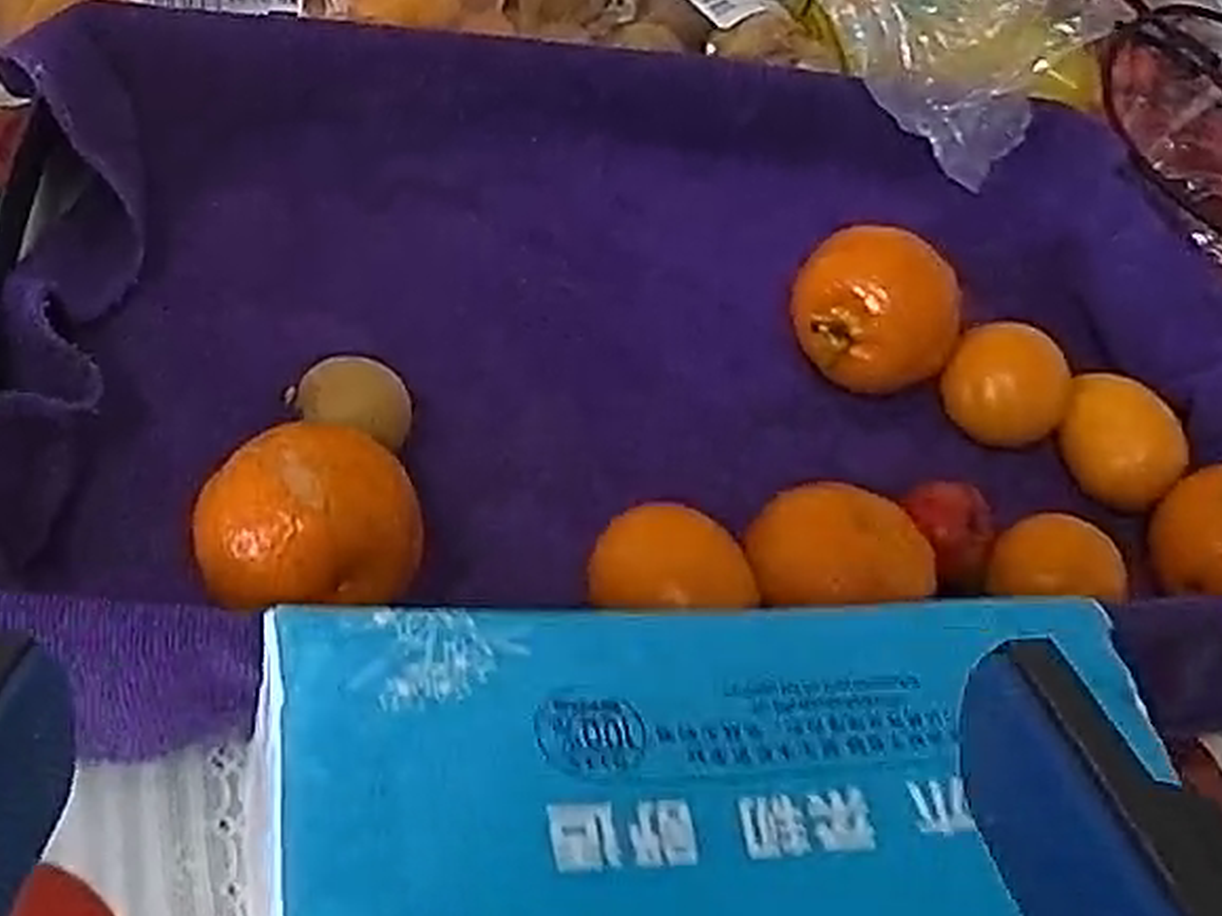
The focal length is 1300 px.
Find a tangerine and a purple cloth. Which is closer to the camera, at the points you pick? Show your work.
Tangerine: at (311, 511), depth ~ 22.7 cm
Purple cloth: at (568, 243), depth ~ 36.1 cm
Comparison: 22.7 < 36.1
Answer: tangerine
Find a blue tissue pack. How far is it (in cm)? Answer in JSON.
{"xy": [581, 883], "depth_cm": 16.4}
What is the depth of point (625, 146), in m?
0.392
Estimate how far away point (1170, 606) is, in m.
0.253
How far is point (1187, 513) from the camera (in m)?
0.288
